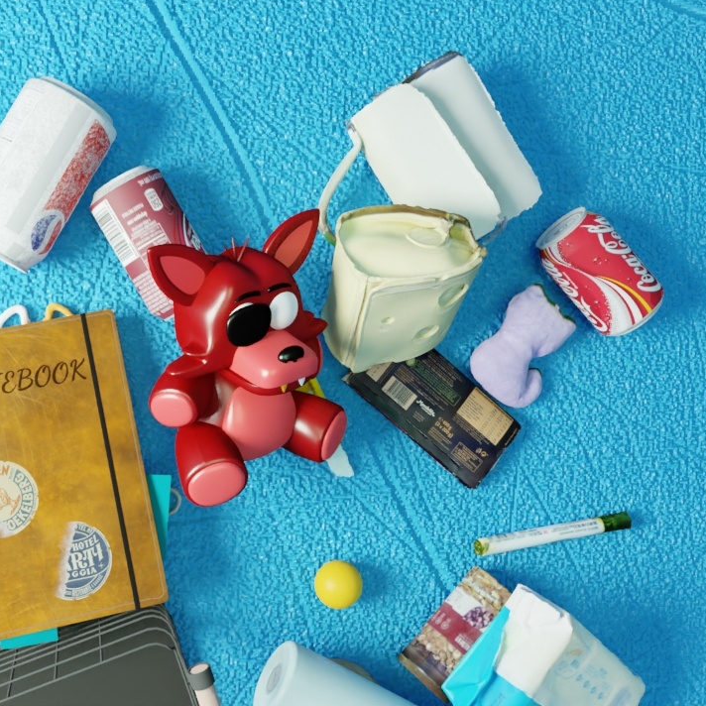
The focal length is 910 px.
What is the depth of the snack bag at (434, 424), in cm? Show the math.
Edge pixels: (349, 371), (479, 484)
True size ~ 14.9 cm
Size in pixels = sqrt((479 - 349)**2 + (484 - 371)**2) = 172 px
Distance from the camera = focal length * true size / size in pixels = 910 * 14.9 / 172 = 78.8 cm
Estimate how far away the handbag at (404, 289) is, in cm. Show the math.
Edge pixels: (401, 205), (401, 362)
True size ~ 12.4 cm
Size in pixels = 362 - 205 = 157 px
Distance from the camera = focal length * true size / size in pixels = 910 * 12.4 / 157 = 71.9 cm
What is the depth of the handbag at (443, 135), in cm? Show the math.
Edge pixels: (322, 192), (541, 192)
True size ~ 18.1 cm
Size in pixels = 541 - 322 = 219 px
Distance from the camera = focal length * true size / size in pixels = 910 * 18.1 / 219 = 75.2 cm
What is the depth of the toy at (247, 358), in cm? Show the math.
Edge pixels: (316, 210), (198, 505)
True size ~ 24.0 cm
Size in pixels = sqrt((316 - 198)**2 + (505 - 210)**2) = 318 px
Distance from the camera = focal length * true size / size in pixels = 910 * 24.0 / 318 = 68.7 cm
